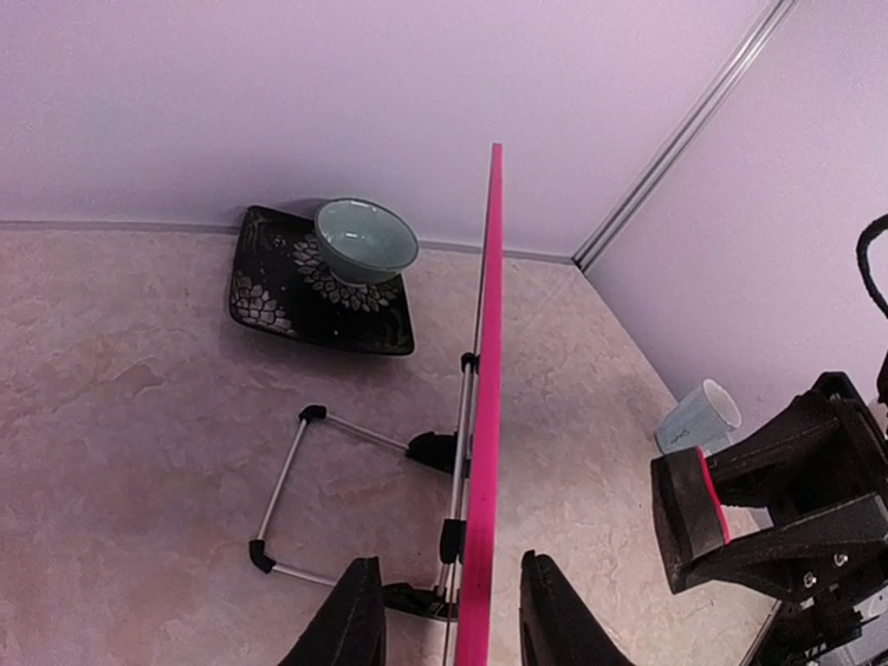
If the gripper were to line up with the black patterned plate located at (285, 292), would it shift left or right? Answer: left
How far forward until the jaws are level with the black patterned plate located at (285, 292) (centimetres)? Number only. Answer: 39.5
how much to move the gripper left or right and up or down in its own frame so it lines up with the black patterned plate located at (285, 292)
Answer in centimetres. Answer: left by 16.4, then down by 8.8
